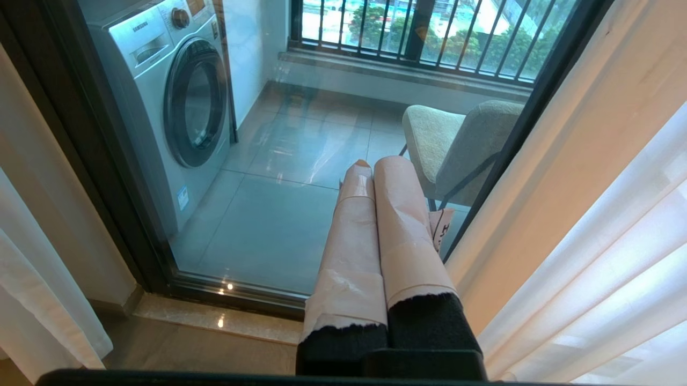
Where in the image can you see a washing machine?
(177, 91)

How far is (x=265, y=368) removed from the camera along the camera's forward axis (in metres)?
1.116
